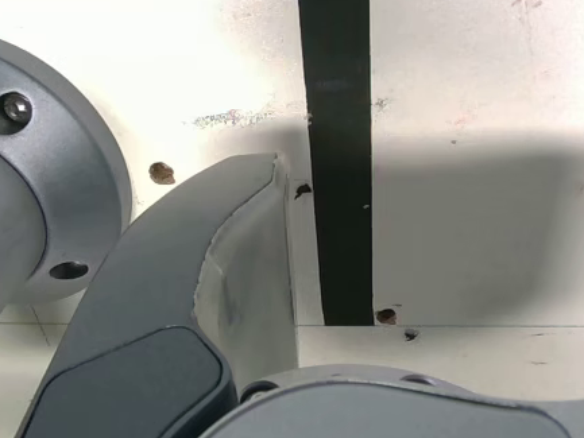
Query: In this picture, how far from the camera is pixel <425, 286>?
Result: about 20.2 centimeters
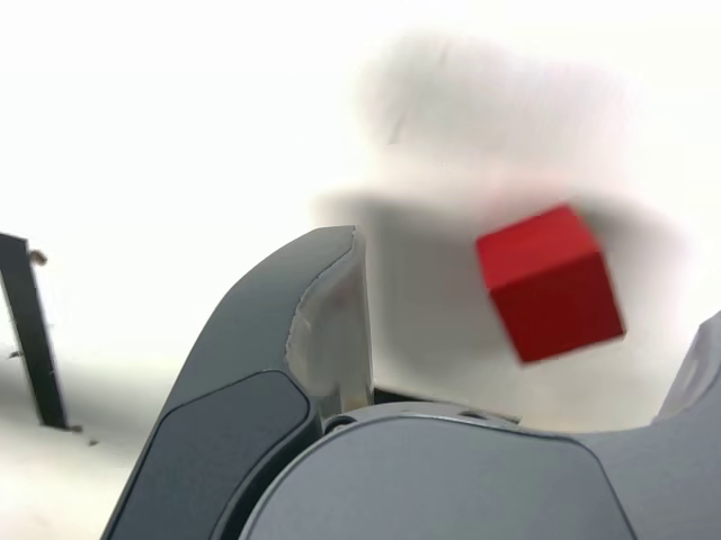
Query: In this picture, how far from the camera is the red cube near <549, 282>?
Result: about 14.8 centimeters
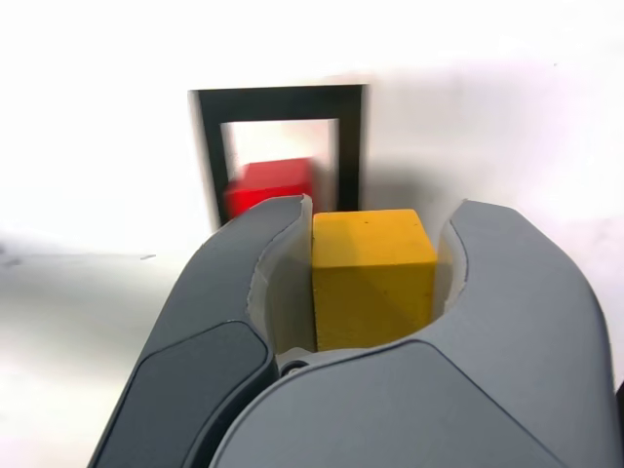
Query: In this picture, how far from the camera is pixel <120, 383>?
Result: about 34.1 centimeters
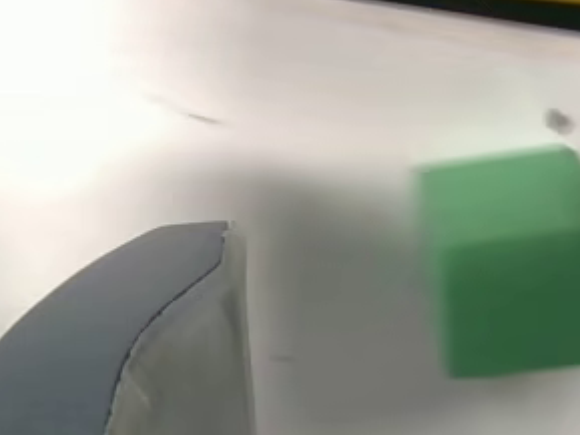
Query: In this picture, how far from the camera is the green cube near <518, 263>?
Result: about 18.1 centimeters
